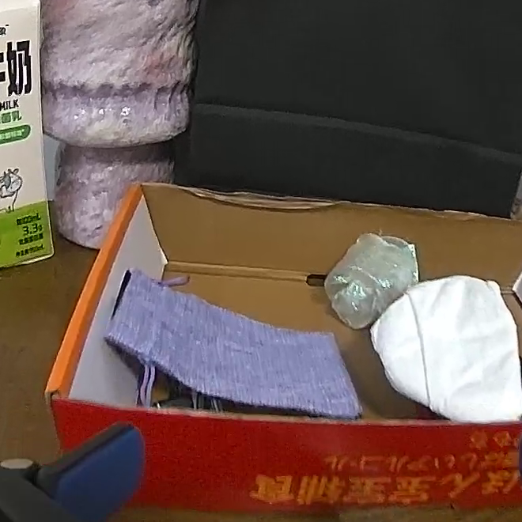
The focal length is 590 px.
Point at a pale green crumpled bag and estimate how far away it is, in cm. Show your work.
Pixel: (371, 268)
Edges: (333, 310), (407, 242)
Apparent size = √((407 − 333)² + (310 − 242)²) = 100 px
Real size ≈ 7.1 cm
Distance = focal length × real size / apparent size = 590 × 7.1 / 100 = 41.9 cm
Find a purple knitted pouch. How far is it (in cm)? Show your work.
Pixel: (232, 361)
Edges: (111, 316), (358, 399)
Apparent size = √((358 − 111)² + (399 − 316)²) = 261 px
Real size ≈ 14.1 cm
Distance = focal length × real size / apparent size = 590 × 14.1 / 261 = 31.9 cm
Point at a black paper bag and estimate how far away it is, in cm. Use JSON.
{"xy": [383, 33], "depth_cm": 38.4}
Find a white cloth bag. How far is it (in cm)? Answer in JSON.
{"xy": [455, 348], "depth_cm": 31.3}
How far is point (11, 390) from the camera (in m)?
0.306
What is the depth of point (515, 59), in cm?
38.7
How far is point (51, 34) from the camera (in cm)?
35.5
